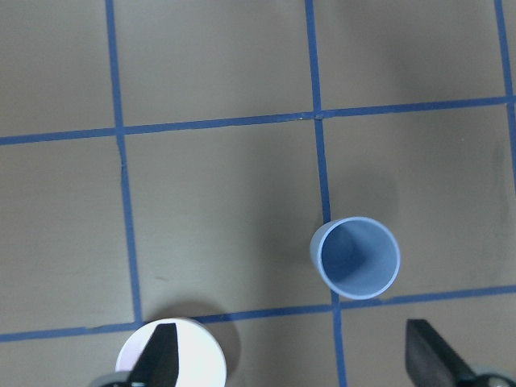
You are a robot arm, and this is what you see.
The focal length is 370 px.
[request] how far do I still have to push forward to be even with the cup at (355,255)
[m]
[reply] about 0.30 metres
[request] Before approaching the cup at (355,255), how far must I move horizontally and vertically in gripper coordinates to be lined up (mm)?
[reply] right: 105 millimetres / down: 50 millimetres
